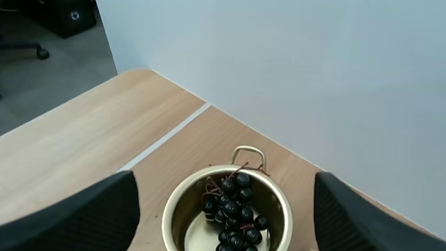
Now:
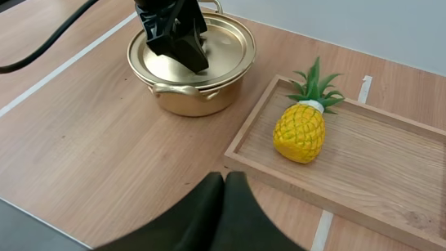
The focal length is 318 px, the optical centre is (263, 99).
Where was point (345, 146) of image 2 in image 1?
out of view
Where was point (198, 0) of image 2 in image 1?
[245, 149]
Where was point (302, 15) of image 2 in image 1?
[351, 167]
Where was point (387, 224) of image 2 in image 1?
out of view
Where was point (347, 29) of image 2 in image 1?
[399, 195]
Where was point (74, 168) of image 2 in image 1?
out of view
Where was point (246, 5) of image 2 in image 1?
[293, 139]
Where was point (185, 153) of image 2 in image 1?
out of view
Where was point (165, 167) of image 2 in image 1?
out of view
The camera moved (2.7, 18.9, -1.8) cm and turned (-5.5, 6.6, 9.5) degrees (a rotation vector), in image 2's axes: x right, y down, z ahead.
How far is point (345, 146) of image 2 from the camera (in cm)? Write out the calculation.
In image 1: out of view, so can't triangulate
Depth by eye ≈ 40.4 cm
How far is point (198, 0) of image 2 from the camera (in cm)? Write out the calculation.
In image 1: (245, 149)
Lens distortion: small
Without the rotation = (245, 149) rotated by (5.5, -6.6, -9.5) degrees = (214, 124)
Disparity in y = 124 − 0 = 124 px
Pixels from centre = 124 − 99 = 25 px
Depth = (focal length × move down − pixels from centre × move ahead) ÷ disparity = (318 × 18.9 − 25 × (-1.8)) ÷ 124 = (6010.2 − (-45)) ÷ 124 = 6055.2 ÷ 124 = 48.8 cm
